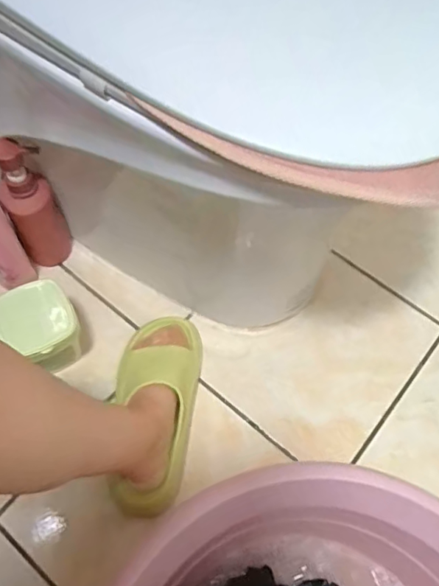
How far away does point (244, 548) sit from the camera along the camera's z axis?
2.051ft

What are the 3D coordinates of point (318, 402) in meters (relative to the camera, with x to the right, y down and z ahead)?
(0.140, 0.154, 0.746)

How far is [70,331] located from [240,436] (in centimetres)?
27.2

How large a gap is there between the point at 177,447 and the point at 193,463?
0.238 feet

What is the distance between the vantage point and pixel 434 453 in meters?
0.72

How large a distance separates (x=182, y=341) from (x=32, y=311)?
7.95 inches

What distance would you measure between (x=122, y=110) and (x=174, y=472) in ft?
1.44

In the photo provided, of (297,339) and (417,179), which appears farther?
(297,339)

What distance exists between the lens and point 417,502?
518 mm

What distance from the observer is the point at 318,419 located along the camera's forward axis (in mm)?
738

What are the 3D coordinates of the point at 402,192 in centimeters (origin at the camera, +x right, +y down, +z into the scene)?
(13.5, -7.4, 39.1)

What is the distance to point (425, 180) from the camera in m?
0.39

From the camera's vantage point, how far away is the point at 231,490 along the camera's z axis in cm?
51.1

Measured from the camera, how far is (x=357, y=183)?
0.38 metres

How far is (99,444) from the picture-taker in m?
0.48

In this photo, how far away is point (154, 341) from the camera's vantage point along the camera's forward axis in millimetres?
732

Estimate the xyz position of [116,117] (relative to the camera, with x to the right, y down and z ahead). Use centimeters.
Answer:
(-8.8, -14.8, 44.4)

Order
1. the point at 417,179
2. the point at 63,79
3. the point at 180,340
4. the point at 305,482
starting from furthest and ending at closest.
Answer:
the point at 180,340 > the point at 305,482 > the point at 63,79 > the point at 417,179

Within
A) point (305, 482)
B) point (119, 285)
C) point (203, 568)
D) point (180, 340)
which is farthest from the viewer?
point (119, 285)

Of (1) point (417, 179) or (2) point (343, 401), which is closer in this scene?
(1) point (417, 179)

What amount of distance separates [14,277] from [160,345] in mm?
241

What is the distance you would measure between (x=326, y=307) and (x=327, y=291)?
0.084ft
